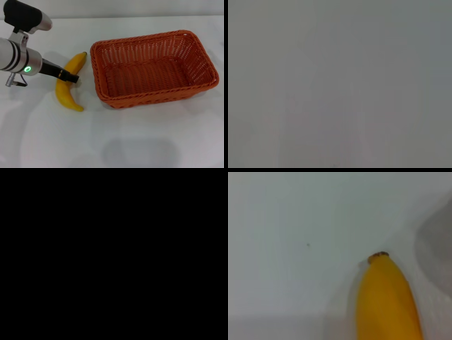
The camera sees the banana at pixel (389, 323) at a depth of 20.5 cm.
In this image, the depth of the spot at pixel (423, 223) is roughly 28.2 cm.
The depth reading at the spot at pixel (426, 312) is 24.5 cm.
